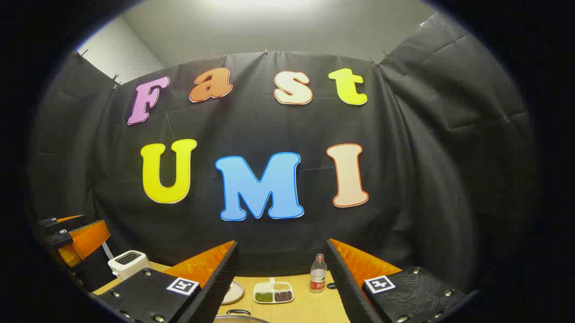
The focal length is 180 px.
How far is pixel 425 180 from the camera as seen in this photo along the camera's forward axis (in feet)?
1.80

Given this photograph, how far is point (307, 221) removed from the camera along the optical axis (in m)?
0.60

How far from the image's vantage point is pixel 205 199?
0.58m

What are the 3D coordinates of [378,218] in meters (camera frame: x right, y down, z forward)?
(0.397, 0.274, 0.623)

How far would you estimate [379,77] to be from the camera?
68.4 cm

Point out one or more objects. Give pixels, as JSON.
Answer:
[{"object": "water bottle", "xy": [318, 274]}, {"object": "white toaster", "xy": [128, 262]}, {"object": "small dark handle", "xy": [238, 311]}, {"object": "table", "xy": [310, 316]}]

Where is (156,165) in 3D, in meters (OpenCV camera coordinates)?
(-0.554, 0.007, 0.566)

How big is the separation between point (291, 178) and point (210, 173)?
302 mm

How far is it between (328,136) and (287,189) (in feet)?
0.90

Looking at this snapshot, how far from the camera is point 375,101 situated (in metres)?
0.67

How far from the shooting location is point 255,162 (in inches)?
23.77

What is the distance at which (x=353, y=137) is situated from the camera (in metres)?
0.65

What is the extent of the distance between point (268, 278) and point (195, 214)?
1.416 ft

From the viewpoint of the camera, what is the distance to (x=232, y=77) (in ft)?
2.05

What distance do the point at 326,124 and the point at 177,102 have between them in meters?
0.66
